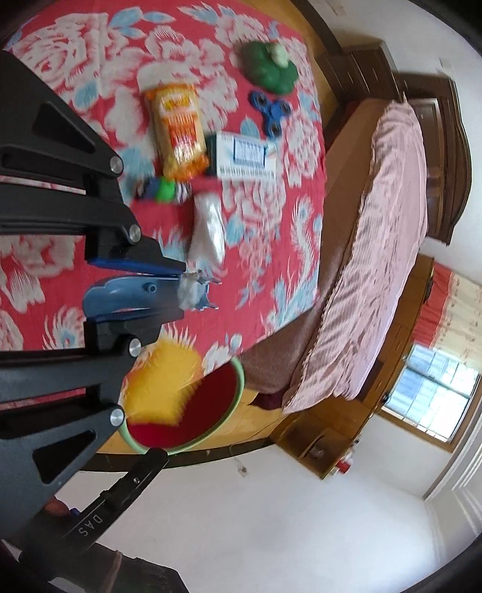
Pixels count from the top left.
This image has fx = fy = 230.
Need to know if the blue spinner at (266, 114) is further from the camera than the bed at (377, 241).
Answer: No.
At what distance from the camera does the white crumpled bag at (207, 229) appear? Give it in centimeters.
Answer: 20.4
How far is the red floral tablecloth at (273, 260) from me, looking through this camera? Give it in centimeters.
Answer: 32.3
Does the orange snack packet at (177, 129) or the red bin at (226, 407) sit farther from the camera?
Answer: red bin
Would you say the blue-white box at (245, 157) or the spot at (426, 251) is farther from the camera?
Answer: spot at (426, 251)
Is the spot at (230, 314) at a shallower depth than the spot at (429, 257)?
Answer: Yes.
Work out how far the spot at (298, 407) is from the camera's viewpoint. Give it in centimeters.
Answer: 74.9
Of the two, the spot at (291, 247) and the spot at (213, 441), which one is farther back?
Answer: spot at (213, 441)
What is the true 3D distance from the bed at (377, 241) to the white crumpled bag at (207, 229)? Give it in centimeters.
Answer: 88.4
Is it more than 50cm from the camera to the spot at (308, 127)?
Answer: No.
